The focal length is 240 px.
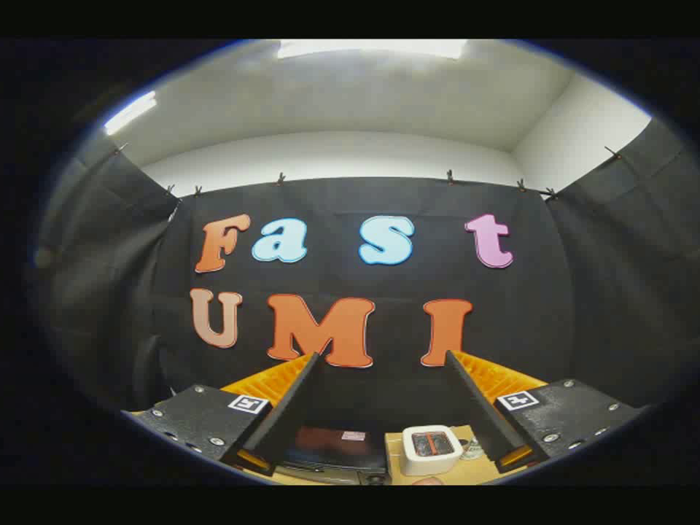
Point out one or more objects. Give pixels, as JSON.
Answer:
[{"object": "wooden table", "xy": [399, 467]}, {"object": "small white toaster", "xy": [431, 449]}, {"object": "ceiling light", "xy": [370, 47]}, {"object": "toaster oven", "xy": [336, 454]}]

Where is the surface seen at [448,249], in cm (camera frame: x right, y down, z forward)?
(30.4, -4.5, 65.0)

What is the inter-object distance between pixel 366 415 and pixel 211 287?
2.288 ft

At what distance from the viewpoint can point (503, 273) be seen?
0.596m

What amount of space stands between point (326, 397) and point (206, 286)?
0.587m

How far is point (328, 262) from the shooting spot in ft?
2.250

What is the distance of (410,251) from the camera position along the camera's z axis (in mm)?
663

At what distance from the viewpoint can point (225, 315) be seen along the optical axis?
0.682 meters

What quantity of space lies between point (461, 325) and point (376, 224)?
403mm

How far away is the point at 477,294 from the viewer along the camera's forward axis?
0.599m

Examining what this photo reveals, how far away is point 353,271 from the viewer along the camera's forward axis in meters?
0.669

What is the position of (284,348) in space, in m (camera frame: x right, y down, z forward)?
(-0.193, 0.256, 0.629)

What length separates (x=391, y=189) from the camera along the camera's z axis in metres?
0.733

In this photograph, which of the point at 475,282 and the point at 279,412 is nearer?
the point at 279,412

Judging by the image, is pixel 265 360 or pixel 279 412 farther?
pixel 265 360

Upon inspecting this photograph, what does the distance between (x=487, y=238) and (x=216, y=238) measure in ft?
3.269

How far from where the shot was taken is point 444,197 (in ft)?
2.299
